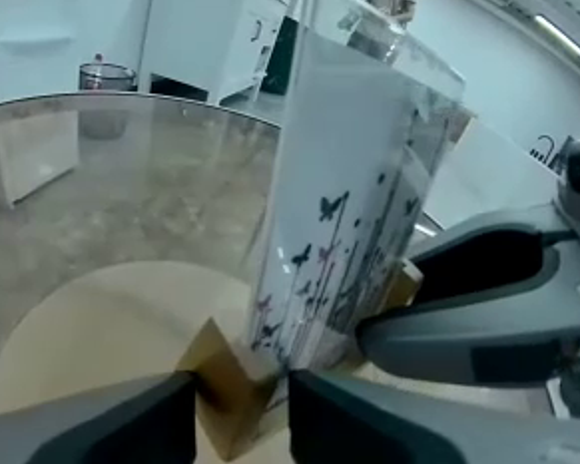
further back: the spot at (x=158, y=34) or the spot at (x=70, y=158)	the spot at (x=158, y=34)
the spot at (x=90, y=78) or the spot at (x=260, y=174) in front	the spot at (x=260, y=174)
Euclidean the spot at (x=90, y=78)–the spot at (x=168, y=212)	35 inches
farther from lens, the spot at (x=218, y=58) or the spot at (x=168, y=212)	the spot at (x=218, y=58)
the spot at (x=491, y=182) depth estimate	102 inches
